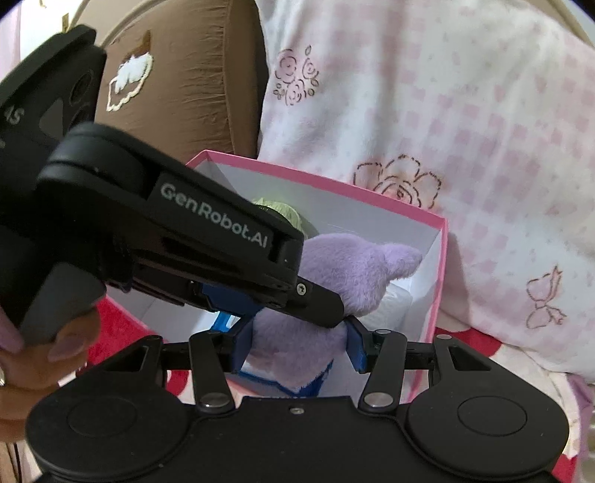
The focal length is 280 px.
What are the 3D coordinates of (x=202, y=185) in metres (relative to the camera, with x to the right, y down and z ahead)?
(-0.024, -0.019, 0.068)

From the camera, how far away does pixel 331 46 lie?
0.213 m

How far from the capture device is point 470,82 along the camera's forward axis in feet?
0.578

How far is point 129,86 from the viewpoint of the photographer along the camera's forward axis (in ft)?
1.003

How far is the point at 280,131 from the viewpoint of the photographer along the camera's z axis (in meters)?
0.304

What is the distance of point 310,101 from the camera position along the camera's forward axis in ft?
0.849

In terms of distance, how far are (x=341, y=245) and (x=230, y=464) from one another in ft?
0.325

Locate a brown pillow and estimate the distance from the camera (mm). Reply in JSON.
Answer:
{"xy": [186, 74], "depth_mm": 279}

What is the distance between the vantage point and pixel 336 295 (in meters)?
0.123

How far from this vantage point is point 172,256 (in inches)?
2.91

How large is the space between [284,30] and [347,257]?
0.920 feet

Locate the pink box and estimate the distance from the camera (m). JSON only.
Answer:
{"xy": [324, 182], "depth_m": 0.269}

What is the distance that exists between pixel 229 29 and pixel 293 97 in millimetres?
141

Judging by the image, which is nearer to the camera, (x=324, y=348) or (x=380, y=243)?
(x=324, y=348)

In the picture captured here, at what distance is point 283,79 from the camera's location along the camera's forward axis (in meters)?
0.269

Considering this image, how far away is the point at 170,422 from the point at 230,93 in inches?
14.02

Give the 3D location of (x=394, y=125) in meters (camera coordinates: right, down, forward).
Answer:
(0.096, -0.130, 0.238)

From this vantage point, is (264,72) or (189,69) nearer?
(189,69)

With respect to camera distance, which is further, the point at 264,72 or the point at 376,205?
the point at 264,72
